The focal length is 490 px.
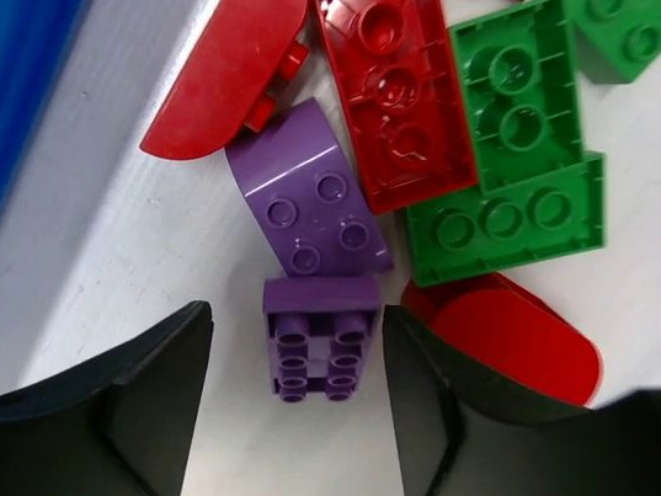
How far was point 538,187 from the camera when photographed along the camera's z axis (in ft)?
0.521

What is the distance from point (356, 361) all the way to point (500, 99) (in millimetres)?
86

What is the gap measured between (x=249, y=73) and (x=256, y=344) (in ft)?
0.321

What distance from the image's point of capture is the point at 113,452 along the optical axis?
70mm

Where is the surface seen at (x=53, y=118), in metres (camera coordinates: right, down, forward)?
(-0.086, -0.040, 0.146)

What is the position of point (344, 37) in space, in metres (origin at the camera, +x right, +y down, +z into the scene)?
(0.004, -0.056, 0.129)

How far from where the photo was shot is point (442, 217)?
6.19 inches

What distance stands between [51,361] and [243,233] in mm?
87

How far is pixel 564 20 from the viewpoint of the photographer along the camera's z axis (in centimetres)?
13.0

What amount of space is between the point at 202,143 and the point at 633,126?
0.457 feet

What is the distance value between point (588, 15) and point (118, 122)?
13.8 cm

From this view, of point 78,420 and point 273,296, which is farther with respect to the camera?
point 273,296

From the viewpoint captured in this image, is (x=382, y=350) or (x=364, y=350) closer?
(x=382, y=350)

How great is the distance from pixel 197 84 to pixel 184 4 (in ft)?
0.127

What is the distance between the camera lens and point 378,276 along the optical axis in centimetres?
17.2

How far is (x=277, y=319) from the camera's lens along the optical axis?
0.131 metres

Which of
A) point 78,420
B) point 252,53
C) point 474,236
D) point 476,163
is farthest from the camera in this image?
point 474,236

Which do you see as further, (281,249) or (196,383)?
(281,249)

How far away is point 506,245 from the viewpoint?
16.5 cm

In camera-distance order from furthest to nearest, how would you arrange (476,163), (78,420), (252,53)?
(476,163), (252,53), (78,420)

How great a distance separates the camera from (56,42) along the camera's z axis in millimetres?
135

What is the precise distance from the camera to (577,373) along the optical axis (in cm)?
15.6

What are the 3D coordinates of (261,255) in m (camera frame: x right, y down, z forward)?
(-0.024, 0.003, 0.166)
